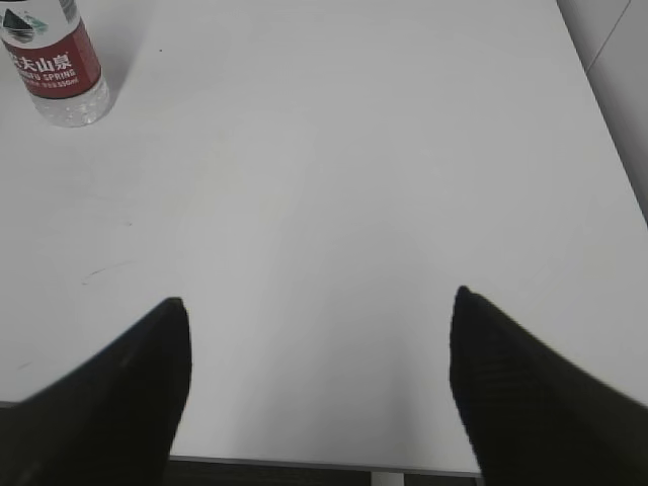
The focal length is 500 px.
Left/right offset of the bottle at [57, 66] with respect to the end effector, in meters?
Seen from the wrist camera, the bottle at [57, 66] is offset from the fingertips by 0.186m to the left.

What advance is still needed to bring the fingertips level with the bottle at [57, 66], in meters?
The along-axis distance from the fingertips to the bottle at [57, 66] works out to 0.284m.

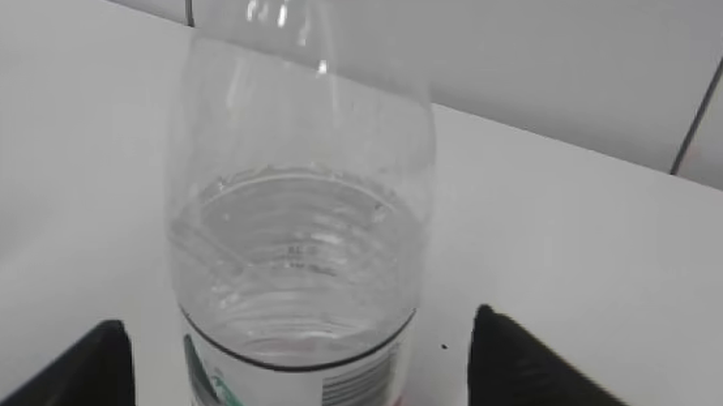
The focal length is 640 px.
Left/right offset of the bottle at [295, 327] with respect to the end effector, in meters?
Seen from the wrist camera, the bottle at [295, 327] is offset from the fingertips by 0.001m to the left.

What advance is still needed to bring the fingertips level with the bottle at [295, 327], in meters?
The along-axis distance from the fingertips to the bottle at [295, 327] works out to 0.014m.

